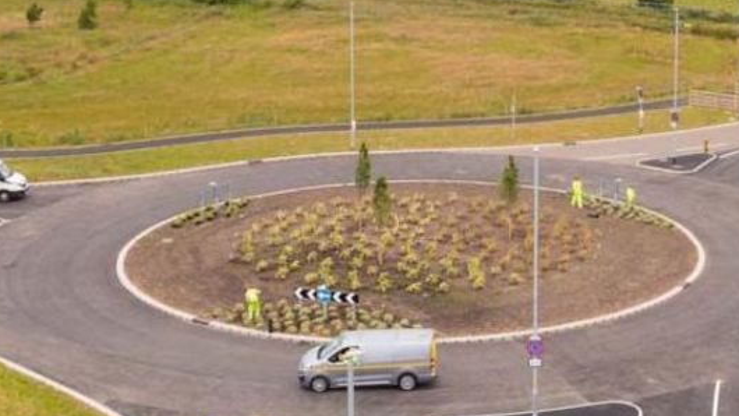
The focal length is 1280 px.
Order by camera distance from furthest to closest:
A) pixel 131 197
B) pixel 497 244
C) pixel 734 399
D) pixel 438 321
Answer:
1. pixel 131 197
2. pixel 497 244
3. pixel 438 321
4. pixel 734 399

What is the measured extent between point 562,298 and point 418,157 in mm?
23242

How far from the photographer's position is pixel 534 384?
34.4m

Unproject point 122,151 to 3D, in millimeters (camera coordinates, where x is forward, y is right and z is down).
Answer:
(70192, -13240, -3037)

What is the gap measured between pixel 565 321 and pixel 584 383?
17.7 feet

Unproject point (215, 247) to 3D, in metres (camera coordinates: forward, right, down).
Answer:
(51.84, -6.12, 1.59)

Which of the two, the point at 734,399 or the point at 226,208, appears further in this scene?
the point at 226,208

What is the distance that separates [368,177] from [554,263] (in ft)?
33.5

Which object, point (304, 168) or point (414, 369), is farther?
point (304, 168)

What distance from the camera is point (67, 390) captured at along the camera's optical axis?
38475mm

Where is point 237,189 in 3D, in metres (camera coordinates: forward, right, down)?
(61.36, -6.20, -0.89)

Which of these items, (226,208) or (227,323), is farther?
(226,208)

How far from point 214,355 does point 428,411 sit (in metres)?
8.17

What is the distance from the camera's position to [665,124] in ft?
243

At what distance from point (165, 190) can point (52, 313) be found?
668 inches

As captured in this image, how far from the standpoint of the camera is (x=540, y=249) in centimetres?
5081

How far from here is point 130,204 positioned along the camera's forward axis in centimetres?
5924

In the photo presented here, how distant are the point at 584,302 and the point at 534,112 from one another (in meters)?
35.4

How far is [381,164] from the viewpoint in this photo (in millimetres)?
65780

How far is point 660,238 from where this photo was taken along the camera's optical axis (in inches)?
2056

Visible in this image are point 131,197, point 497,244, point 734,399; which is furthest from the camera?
point 131,197

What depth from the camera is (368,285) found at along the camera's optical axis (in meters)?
46.9

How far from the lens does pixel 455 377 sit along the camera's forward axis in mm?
38524
